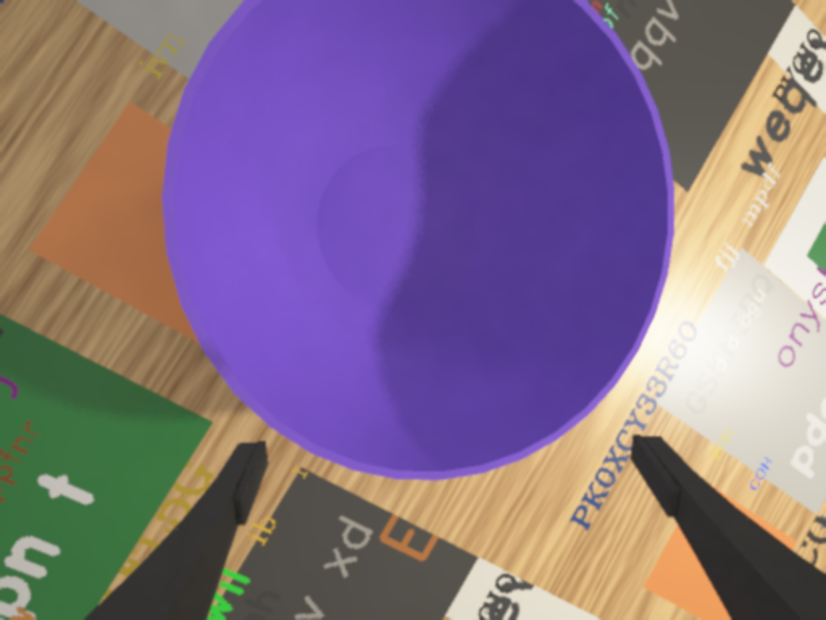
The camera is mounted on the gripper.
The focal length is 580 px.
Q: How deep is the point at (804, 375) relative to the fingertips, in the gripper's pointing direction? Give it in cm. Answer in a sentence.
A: The along-axis distance from the fingertips to the point at (804, 375) works out to 18.5cm.
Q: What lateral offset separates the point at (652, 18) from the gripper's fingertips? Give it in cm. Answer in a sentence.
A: With respect to the gripper tips, the lateral displacement of the point at (652, 18) is 11.4cm right.
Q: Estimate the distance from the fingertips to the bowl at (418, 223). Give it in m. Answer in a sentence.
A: The Euclidean distance from the gripper fingertips to the bowl at (418, 223) is 0.140m.
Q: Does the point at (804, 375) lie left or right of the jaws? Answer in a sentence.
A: With the gripper as reference, the point at (804, 375) sits to the right.
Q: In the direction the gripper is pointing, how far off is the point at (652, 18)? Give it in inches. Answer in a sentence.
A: The approach depth from the fingertips to the point at (652, 18) is about 7.9in.
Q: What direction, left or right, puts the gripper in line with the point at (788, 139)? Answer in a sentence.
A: The point at (788, 139) is positioned to the gripper's right.
